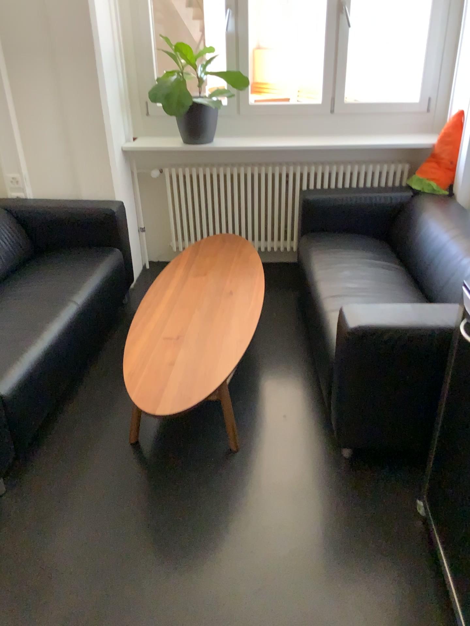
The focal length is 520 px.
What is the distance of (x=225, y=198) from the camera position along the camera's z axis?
11.7 feet

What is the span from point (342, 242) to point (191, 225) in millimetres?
1132

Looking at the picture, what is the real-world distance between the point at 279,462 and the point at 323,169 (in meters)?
2.09

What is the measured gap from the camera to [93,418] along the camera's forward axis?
7.66 ft

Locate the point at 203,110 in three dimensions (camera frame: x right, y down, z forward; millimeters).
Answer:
(-193, -1230, 3250)

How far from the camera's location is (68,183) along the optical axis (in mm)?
3256

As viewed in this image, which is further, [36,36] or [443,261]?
[36,36]

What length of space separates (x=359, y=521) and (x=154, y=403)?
0.83 m

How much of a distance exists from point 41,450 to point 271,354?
48.4 inches

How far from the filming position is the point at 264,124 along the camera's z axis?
347 centimetres

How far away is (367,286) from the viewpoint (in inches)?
95.7

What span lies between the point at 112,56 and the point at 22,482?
2.44 meters

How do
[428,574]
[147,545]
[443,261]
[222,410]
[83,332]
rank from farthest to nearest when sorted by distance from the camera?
[83,332]
[443,261]
[222,410]
[147,545]
[428,574]

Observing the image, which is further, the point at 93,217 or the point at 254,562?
the point at 93,217

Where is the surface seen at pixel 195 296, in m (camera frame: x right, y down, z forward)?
(-0.19, -0.05, 2.53)

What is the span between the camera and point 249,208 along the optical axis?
140 inches

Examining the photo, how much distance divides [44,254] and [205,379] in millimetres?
1661

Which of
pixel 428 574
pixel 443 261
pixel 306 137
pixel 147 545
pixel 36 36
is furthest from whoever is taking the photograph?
pixel 306 137

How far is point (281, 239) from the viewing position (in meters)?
3.66

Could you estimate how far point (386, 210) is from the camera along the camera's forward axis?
10.6 ft

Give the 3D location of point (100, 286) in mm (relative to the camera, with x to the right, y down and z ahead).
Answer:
(-704, -106, 2732)

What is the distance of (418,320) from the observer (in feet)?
5.82
